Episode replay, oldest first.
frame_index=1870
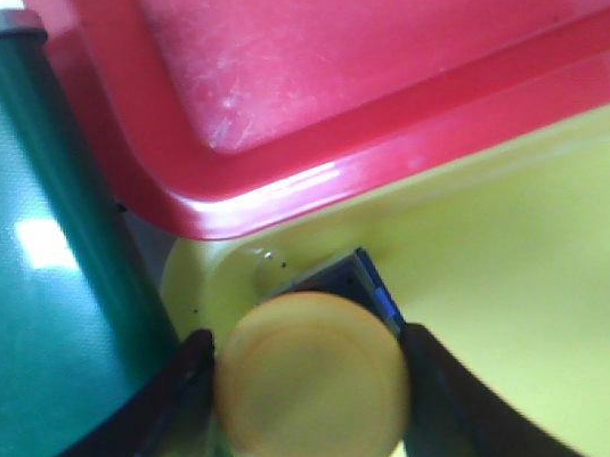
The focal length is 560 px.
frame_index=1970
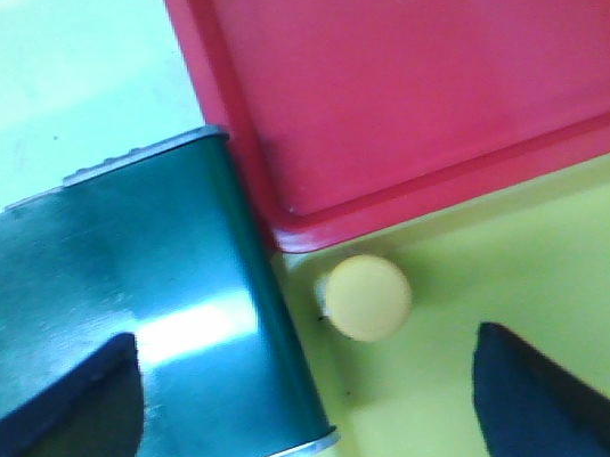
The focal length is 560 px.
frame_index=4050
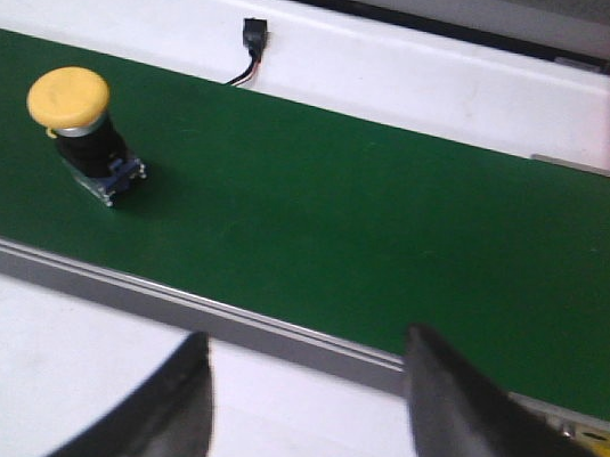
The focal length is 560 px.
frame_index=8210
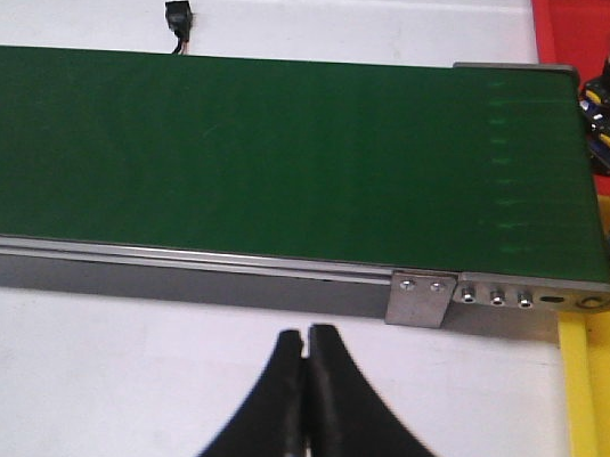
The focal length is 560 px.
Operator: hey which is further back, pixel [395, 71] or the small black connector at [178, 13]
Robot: The small black connector at [178, 13] is further.
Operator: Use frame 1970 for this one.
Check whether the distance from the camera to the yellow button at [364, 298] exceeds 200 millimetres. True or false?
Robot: True.
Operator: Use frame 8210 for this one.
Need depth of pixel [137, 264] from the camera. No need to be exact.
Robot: Depth: 317 millimetres.
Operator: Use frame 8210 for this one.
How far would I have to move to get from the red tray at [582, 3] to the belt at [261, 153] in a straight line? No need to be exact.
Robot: 339 millimetres
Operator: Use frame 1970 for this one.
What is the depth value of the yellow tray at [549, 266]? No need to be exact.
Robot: Its depth is about 311 millimetres.
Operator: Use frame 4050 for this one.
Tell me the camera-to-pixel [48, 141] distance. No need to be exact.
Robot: 346 millimetres.
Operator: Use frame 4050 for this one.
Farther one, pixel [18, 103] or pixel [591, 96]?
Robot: It's pixel [591, 96].
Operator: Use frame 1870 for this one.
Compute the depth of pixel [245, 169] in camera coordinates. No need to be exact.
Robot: 173 millimetres from the camera.
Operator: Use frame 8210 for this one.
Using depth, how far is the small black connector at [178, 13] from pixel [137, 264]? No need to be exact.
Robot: That's roughly 268 millimetres.
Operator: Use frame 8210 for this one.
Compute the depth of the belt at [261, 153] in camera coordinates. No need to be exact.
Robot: I'd say 335 millimetres.
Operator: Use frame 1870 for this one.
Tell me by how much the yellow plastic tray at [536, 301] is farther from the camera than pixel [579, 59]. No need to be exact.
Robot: The yellow plastic tray at [536, 301] is farther by 45 millimetres.
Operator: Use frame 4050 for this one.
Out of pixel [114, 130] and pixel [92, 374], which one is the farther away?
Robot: The more distant is pixel [92, 374].
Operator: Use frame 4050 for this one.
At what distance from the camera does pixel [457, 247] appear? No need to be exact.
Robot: Its depth is about 320 millimetres.
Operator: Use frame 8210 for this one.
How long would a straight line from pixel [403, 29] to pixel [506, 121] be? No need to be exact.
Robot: ~185 millimetres
